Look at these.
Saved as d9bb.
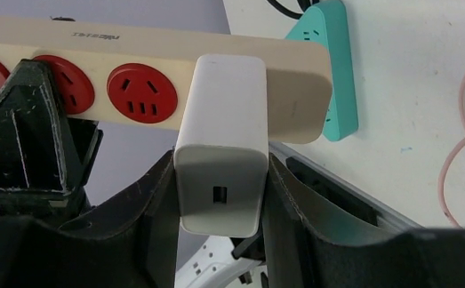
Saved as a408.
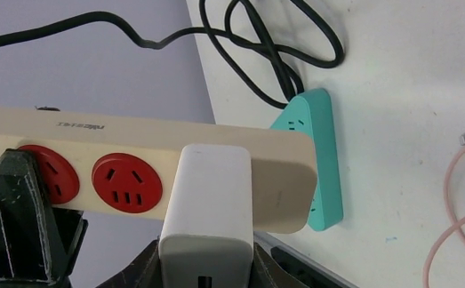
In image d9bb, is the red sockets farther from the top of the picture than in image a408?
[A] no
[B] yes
[A]
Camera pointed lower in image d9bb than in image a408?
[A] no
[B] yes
[B]
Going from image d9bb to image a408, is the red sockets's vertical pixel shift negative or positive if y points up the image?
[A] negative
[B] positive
[A]
